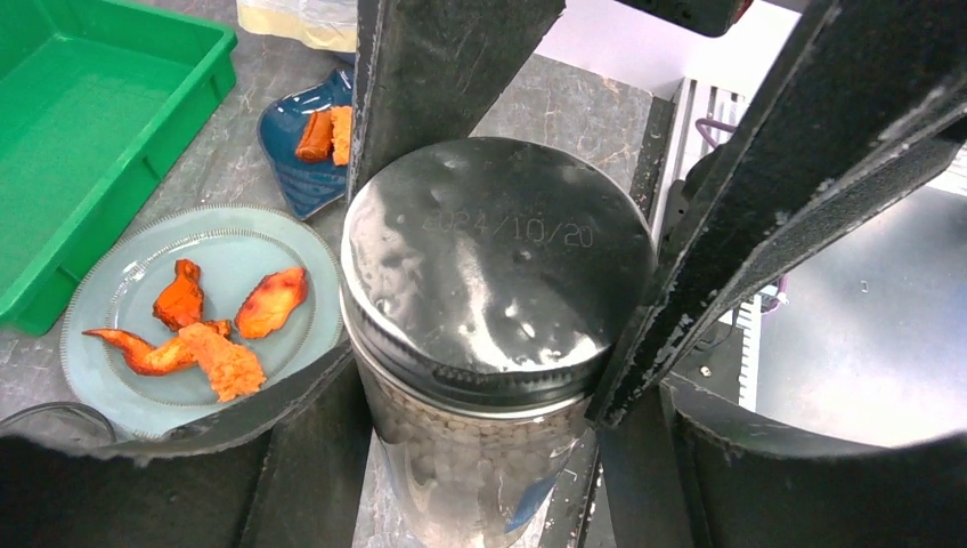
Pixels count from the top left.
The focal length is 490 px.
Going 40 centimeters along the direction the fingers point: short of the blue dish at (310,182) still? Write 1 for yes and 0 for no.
0
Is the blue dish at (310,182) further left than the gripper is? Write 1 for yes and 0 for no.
1
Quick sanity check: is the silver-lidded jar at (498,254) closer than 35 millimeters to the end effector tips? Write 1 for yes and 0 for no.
0
